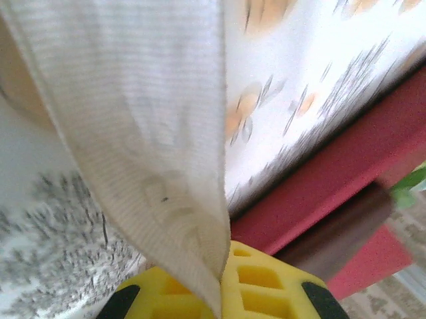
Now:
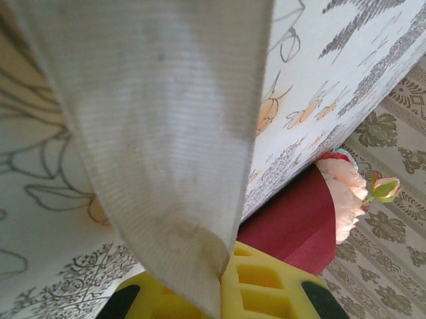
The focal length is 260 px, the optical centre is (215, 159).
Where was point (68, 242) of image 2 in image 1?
[9, 148]
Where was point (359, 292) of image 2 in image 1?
out of view
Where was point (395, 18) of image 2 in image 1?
out of view
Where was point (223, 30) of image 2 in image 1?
out of view
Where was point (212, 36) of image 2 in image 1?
out of view
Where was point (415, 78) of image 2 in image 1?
out of view
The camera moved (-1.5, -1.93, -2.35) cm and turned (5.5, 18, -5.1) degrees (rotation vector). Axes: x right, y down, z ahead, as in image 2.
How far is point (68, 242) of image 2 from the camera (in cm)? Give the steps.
In image 1: (9, 148)
Lens distortion: small
With the camera's turn undone = (9, 148) rotated by (-5.5, -18, 5.1) degrees = (-173, 143)
Disparity in x = -173 − 68 = -241 px
Pixels from centre = -173 − 215 = -388 px
Depth = (focal length × move right − pixels from centre × move ahead) / disparity = (260 × (-1.5) − (-388) × (-2.35)) / (-241) = (-390 − 911.8) / (-241) = -1301.8 / (-241) = 5.4 cm
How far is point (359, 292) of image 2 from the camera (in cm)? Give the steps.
In image 1: out of view, so can't triangulate
Depth by eye ≈ 61.3 cm
